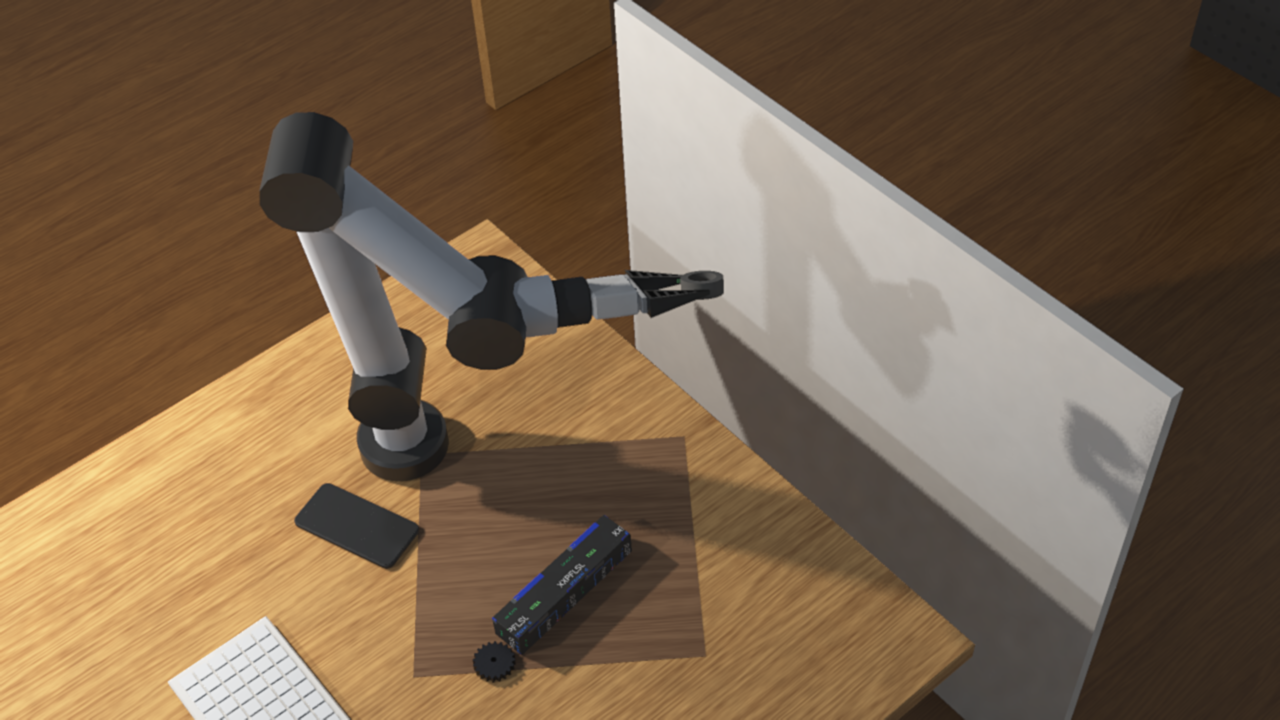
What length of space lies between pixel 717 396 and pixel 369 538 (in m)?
0.838

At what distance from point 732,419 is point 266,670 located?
40.27 inches

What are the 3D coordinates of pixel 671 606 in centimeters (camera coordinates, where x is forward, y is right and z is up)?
(188.1, 3.7, -28.6)

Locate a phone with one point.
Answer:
[357,525]

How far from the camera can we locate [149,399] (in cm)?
303.9

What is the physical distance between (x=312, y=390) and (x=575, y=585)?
1.597 ft

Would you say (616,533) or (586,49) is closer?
(616,533)

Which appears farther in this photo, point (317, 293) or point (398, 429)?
point (317, 293)

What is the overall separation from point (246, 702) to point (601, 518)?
452mm

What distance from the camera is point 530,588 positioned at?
1860 millimetres

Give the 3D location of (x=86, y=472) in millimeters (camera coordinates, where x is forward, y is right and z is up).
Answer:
(2042, -697, -142)

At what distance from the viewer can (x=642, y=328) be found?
2729 mm

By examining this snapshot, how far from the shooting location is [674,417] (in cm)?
206.2

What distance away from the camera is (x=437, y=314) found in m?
2.193

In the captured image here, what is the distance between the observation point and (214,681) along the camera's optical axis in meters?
1.821

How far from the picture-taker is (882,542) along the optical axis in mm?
2453

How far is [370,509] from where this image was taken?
1.977 m

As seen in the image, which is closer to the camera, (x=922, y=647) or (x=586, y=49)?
(x=922, y=647)
